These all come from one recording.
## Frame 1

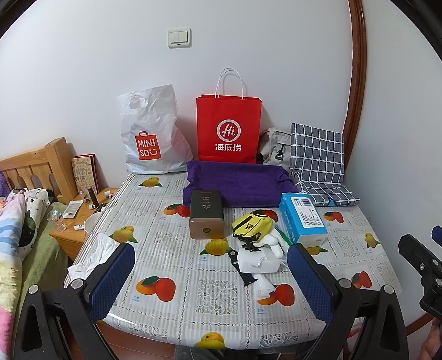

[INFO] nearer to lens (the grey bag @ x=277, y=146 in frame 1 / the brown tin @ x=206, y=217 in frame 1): The brown tin
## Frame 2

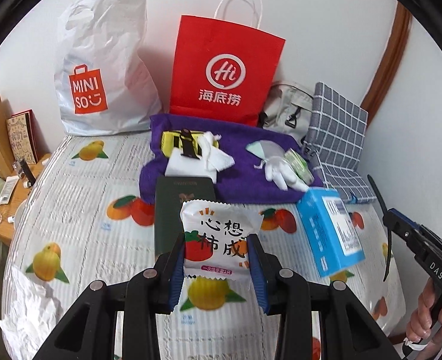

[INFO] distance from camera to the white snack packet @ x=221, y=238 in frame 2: 4.5 inches
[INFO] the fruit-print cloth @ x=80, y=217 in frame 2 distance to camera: 8.7 inches
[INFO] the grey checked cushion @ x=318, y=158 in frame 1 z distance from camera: 25.0 inches
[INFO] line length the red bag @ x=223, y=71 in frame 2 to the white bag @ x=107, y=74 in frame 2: 9.3 inches
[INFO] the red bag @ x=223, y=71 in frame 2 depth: 13.8 inches
